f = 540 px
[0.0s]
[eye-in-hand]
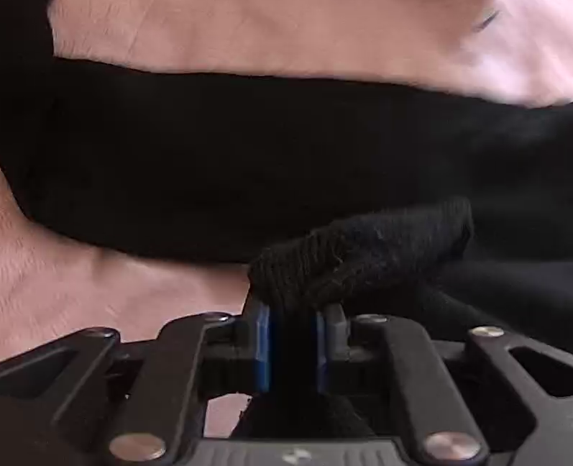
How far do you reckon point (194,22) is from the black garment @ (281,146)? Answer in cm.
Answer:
10.9 cm.
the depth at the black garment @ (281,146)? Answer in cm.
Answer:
30.9 cm.
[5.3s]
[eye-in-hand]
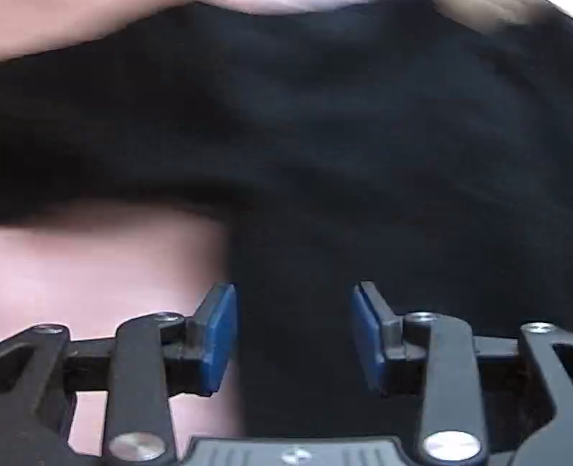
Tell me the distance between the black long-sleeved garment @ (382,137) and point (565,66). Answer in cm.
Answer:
18.2 cm.
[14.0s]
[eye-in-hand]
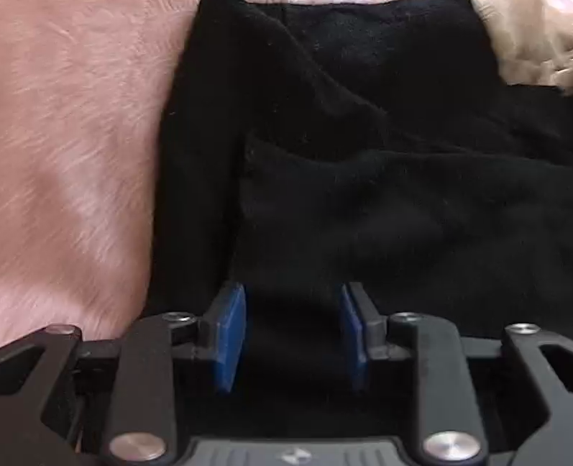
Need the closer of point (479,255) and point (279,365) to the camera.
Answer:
Point (279,365).
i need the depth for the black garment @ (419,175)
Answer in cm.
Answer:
23.3 cm.
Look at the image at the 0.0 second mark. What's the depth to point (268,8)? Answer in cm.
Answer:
35.6 cm.
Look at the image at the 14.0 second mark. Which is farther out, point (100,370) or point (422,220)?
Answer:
Point (422,220).
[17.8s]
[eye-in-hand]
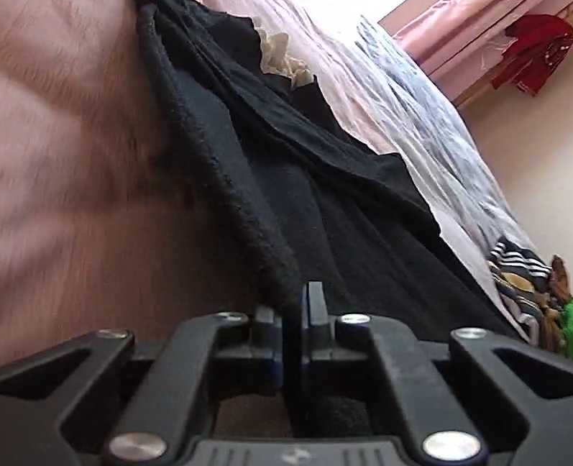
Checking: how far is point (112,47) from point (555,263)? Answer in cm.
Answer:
105.3 cm.
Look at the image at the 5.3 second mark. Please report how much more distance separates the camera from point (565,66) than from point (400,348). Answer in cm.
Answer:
24.0 cm.
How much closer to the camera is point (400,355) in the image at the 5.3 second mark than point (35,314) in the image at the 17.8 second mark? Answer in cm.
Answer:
8.3 cm.
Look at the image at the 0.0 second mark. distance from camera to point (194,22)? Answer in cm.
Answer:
33.4 cm.
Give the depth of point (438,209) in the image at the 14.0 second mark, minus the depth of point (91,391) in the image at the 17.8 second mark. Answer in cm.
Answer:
15.5 cm.
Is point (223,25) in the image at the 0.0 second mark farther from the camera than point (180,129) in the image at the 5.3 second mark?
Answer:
Yes.
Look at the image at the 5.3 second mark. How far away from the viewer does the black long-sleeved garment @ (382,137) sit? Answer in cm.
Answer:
27.8 cm.
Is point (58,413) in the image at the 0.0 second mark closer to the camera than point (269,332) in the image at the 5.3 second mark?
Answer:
Yes.
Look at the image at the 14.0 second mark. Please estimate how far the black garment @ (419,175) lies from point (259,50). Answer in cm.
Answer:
9.2 cm.
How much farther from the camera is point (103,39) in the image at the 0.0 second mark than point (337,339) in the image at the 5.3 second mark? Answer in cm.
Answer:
10.0 cm.
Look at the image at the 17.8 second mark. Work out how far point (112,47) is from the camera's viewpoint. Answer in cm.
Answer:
33.4 cm.
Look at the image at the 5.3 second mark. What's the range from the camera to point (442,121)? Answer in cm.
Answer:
29.0 cm.
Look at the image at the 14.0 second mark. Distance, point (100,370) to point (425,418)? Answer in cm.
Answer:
5.7 cm.
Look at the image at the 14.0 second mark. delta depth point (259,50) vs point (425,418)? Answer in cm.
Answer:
16.5 cm.
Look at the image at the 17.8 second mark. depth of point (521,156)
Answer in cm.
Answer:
236.5 cm.
